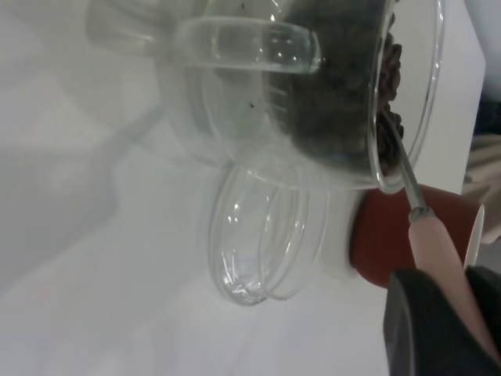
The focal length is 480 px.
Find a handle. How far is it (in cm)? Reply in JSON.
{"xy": [122, 27], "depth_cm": 16.2}
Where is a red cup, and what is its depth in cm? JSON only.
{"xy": [380, 247], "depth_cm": 38.1}
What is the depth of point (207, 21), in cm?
18.9
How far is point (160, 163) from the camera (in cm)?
19.0
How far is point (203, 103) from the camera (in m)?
0.205
